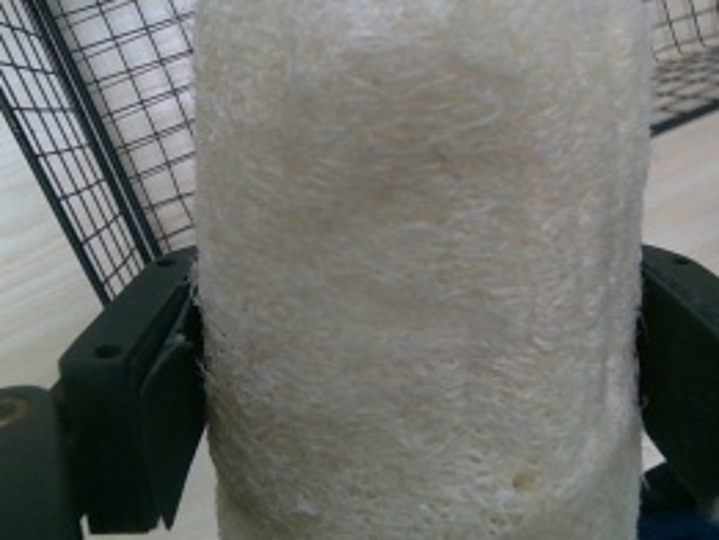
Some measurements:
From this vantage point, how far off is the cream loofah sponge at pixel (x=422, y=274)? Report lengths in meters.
Somewhere near 0.066 meters.
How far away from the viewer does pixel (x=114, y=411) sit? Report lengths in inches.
2.6 inches.
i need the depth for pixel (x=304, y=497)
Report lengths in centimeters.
Estimated at 7.5 centimeters.
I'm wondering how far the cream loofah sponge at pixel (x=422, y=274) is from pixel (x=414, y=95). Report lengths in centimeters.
Looks like 1.9 centimeters.
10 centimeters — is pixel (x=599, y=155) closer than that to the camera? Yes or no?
yes
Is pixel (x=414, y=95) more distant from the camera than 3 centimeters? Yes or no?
yes
